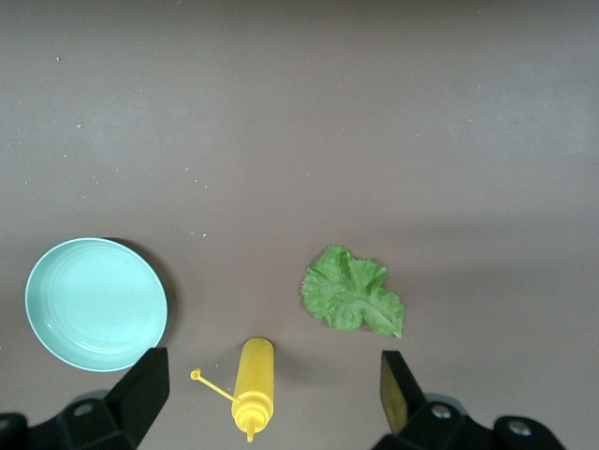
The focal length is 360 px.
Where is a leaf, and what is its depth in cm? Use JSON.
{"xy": [343, 292], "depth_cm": 52.3}
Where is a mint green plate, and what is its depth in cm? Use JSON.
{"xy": [94, 297], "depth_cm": 52.6}
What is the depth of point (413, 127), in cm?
49.5
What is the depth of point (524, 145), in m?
0.500
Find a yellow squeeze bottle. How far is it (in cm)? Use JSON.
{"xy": [253, 408], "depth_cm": 40.0}
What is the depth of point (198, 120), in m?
0.491
